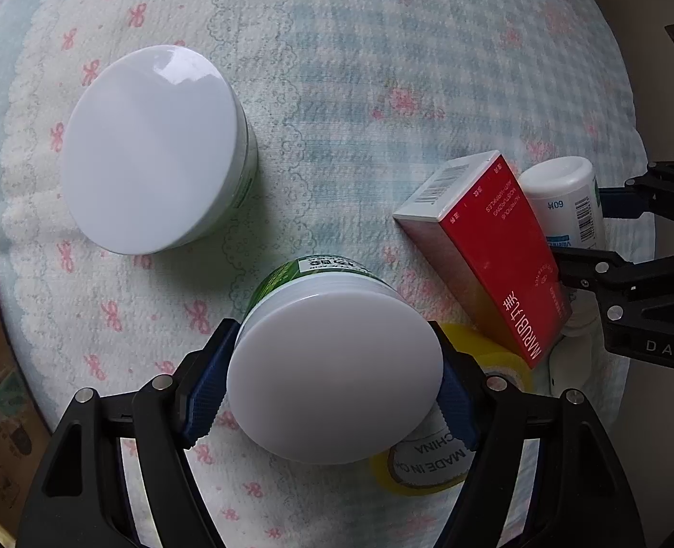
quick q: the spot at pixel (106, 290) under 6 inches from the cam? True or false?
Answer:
true
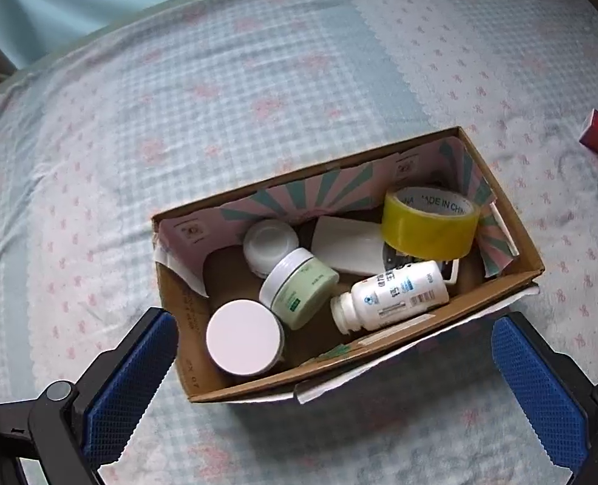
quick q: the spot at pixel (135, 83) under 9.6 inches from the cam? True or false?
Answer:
false
